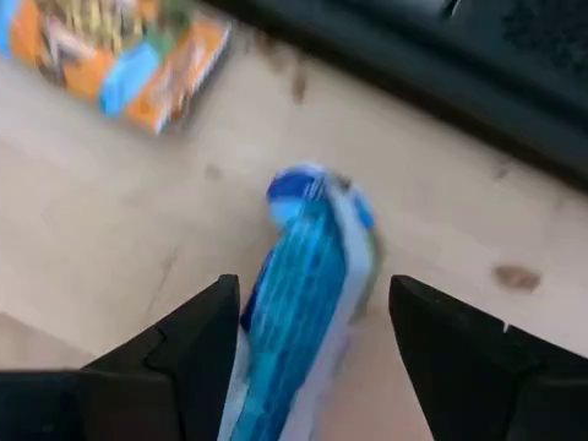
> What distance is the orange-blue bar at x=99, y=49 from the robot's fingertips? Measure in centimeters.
About 8.6 cm
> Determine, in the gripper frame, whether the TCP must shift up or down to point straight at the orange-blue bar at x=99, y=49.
Up
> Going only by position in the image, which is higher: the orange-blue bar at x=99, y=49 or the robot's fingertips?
The orange-blue bar at x=99, y=49
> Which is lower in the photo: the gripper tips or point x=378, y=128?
The gripper tips
